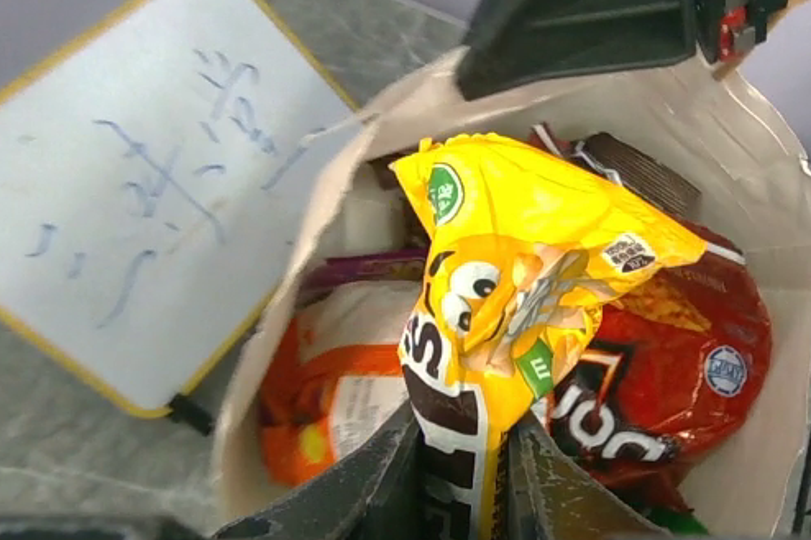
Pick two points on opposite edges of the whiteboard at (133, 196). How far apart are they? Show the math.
True span ≈ 29.0 cm
Opposite edges: (8, 322), (289, 41)
Span in the image = √((289 - 8)² + (322 - 41)²) = 397 px
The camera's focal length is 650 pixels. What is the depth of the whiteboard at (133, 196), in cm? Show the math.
Distance = focal length × true span / span in the image = 650 × 29.0 / 397 = 47.5 cm
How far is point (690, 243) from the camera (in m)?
0.115
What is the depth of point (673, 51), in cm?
21.0
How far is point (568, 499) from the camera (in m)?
0.086
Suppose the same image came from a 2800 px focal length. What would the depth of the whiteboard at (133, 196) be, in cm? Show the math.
Distance = focal length × true span / span in the image = 2800 × 29.0 / 397 = 204.5 cm
